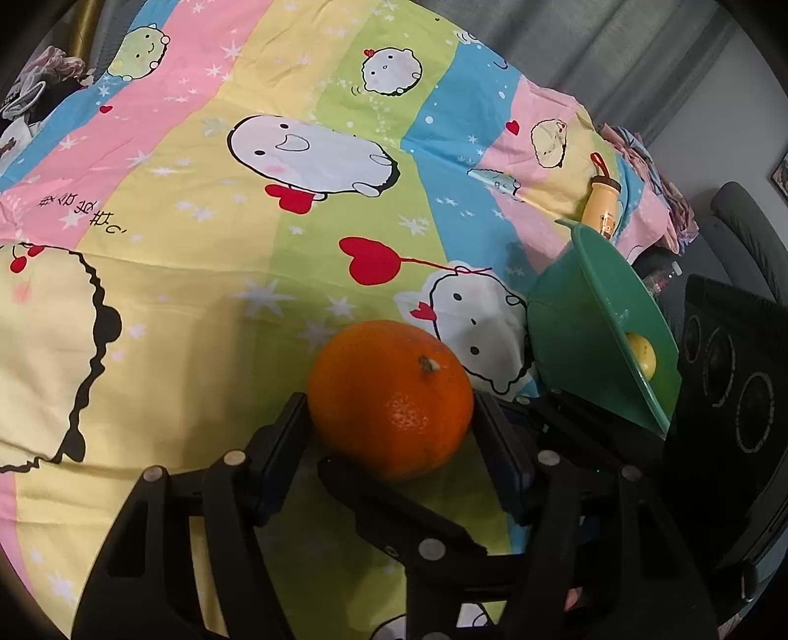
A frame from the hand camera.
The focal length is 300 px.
If the orange at (389,396) is the reference, is the green plastic bowl at (589,299) farther from the camera or closer? Format: JSON
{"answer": "farther"}

To reach where the yellow-green fruit at (641,347) sits, must the orange at (389,396) move closer to the camera or farther from the camera? Format: JSON
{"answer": "farther"}

which direction does the orange at (389,396) need to be dragged to reach the green plastic bowl at (589,299), right or left? Format: JSON
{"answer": "right"}

The orange at (389,396) is where the yellow-green fruit at (641,347) has to end up. Which way does it move, left or right? Format: JSON
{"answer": "left"}

Hey, can you tell me if the orange at (389,396) is narrower than 13 centimetres? Format: JSON
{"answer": true}

Which way does the green plastic bowl at (589,299) have to go in the picture to reach the orange at (389,396)? Up or down? Format: JSON
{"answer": "down"}

